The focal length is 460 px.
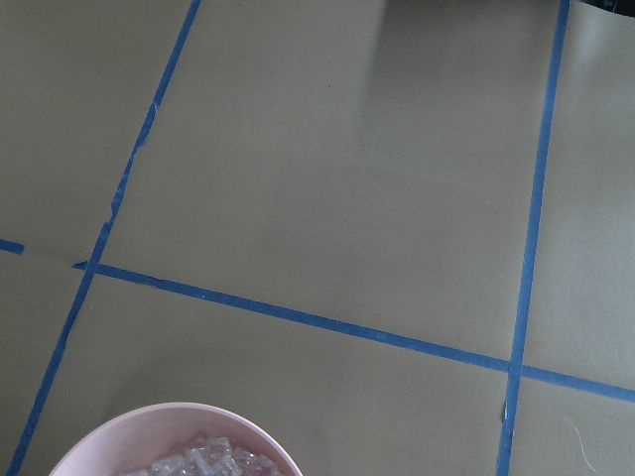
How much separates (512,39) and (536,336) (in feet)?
1.031

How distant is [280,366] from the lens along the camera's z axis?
0.409 m

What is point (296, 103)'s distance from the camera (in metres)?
0.480

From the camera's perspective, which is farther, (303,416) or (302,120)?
(302,120)

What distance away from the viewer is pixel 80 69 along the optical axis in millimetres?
497

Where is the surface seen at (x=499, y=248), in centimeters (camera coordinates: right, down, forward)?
(17.1, 1.1, 43.3)

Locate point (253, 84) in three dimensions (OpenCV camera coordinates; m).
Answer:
(-0.069, -0.161, 0.487)

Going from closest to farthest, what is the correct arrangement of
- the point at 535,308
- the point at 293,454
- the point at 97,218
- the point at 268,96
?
the point at 293,454 < the point at 535,308 < the point at 97,218 < the point at 268,96

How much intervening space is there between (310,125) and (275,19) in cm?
13.7

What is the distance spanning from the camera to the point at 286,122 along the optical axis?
47.4 cm

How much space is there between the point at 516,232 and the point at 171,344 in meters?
0.339

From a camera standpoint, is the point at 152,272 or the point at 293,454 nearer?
the point at 293,454

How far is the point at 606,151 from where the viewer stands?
0.456 m

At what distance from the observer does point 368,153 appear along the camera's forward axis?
463mm

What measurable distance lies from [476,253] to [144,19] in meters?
0.438

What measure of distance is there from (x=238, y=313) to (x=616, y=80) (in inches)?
17.87

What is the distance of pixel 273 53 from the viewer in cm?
49.7

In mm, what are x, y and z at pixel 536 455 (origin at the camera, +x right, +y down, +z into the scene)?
(183, 185, 385)

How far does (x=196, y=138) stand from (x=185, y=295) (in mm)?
162

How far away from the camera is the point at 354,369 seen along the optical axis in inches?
16.03

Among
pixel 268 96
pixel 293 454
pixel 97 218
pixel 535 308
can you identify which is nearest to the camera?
pixel 293 454

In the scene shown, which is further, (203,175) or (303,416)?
(203,175)

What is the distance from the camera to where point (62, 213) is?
45.3 centimetres
